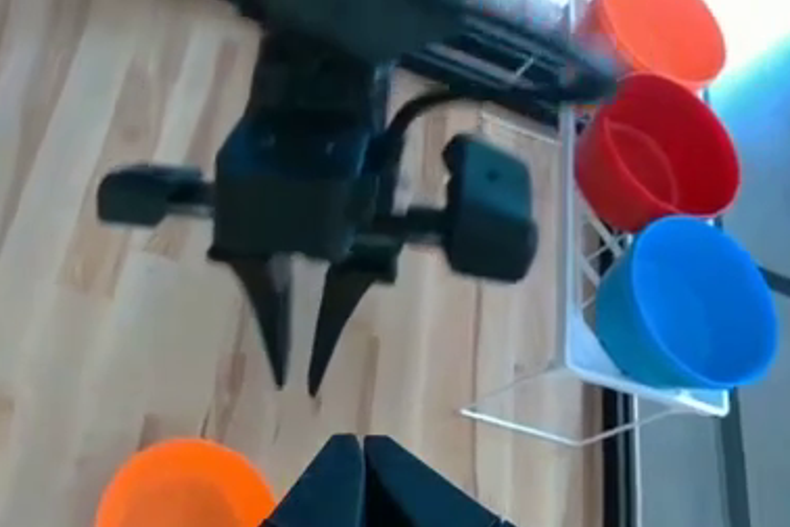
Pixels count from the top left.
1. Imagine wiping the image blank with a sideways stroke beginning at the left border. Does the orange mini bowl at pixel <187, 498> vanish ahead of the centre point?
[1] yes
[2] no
1
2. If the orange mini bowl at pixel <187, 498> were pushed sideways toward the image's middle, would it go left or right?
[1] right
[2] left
1
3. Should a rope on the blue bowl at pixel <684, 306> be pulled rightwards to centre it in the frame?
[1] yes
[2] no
2
